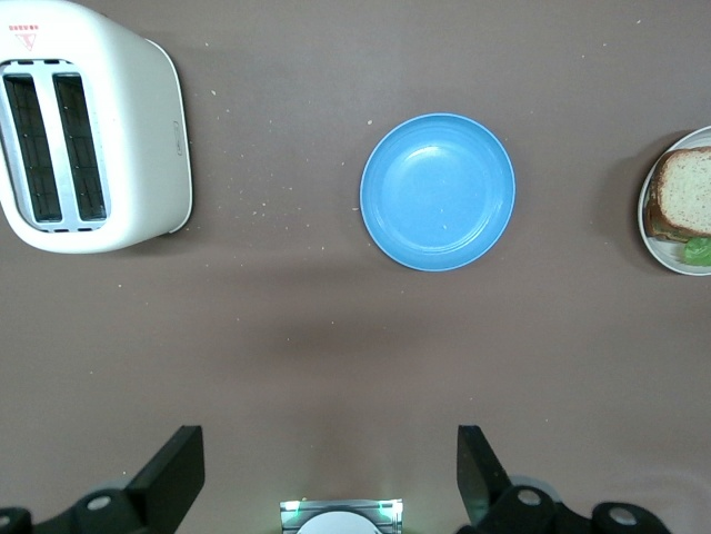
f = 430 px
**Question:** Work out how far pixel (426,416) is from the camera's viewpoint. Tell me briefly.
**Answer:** Approximately 25.7 in.

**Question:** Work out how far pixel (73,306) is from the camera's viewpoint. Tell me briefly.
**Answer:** Approximately 23.3 in.

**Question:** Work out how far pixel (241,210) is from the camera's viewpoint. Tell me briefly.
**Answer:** Approximately 22.3 in.

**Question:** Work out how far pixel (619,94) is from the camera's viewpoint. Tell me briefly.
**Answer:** Approximately 21.4 in.

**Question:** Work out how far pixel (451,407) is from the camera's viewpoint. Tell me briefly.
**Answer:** Approximately 25.6 in.

